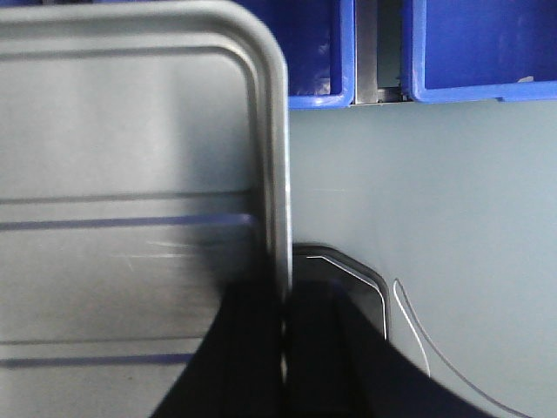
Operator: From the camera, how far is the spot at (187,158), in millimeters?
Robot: Estimated at 116 mm.
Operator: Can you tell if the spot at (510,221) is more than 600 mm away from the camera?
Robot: yes
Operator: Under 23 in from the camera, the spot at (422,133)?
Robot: no
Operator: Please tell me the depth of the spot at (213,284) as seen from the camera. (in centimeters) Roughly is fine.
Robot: Roughly 12 cm.
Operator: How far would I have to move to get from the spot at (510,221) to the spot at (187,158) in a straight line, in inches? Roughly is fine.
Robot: That's roughly 41 in.
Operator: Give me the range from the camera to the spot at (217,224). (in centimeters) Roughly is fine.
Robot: Roughly 12 cm from the viewpoint.
